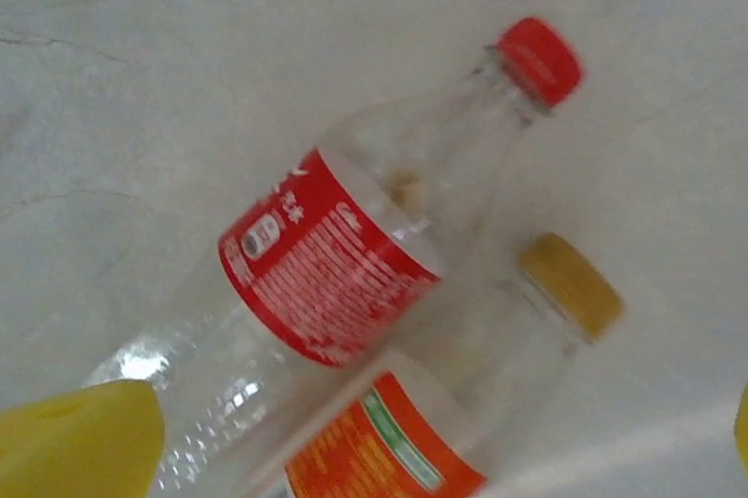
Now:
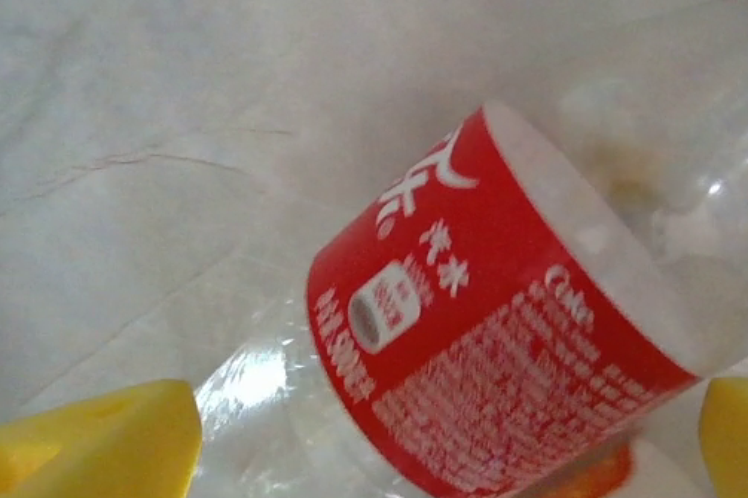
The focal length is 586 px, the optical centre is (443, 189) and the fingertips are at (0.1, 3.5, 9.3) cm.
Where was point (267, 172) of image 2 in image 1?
[153, 195]
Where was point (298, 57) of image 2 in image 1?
[176, 122]
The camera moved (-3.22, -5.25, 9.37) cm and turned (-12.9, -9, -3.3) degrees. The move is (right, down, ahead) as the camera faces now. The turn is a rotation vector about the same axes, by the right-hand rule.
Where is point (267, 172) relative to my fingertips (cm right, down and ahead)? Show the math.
Same point in image 1: (153, 195)
Lens distortion: small
Without the rotation = (153, 195) rotated by (12.9, 9, 3.3) degrees = (259, 51)
Parallax in y = 51 - 172 = -121 px
Pixels from centre = 51 - 189 = -138 px
Depth = (focal length * move down - pixels from centre * move ahead) / parallax = (586 * (-5.25) - (-138) * 9.37) / (-121) = (-3076.5 - (-1293.06)) / (-121) = -1783.44 / (-121) = 14.7 cm
Right of the camera = (x - centre x) * depth / focal length = (267 - 443) * 14.7 / 586 = -4.4 cm
Down from the camera = (y - centre y) * depth / focal length = (172 - 189) * 14.7 / 586 = -0.4 cm
From the fingertips = (right, down, depth) - fingertips = (-4.4, -0.4, 14.7) - (0.1, 3.5, 9.3) = (-4.5, -3.9, 5.4) cm
Between the fingers? no
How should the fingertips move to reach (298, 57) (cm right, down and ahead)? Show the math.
Same point in image 1: (176, 122)
Lens distortion: small
Without the rotation = (176, 122) rotated by (12.9, 9, 3.3) degrees = (278, -23)
Parallax in y = -23 - 57 = -80 px
Pixels from centre = -23 - 189 = -212 px
Depth = (focal length * move down - pixels from centre * move ahead) / parallax = (586 * (-5.25) - (-212) * 9.37) / (-80) = (-3076.5 - (-1986.44)) / (-80) = -1090.06 / (-80) = 13.6 cm
Right of the camera = (x - centre x) * depth / focal length = (298 - 443) * 13.6 / 586 = -3.4 cm
Down from the camera = (y - centre y) * depth / focal length = (57 - 189) * 13.6 / 586 = -3.1 cm
From the fingertips = (right, down, depth) - fingertips = (-3.4, -3.1, 13.6) - (0.1, 3.5, 9.3) = (-3.5, -6.6, 4.3) cm
Between the fingers? no
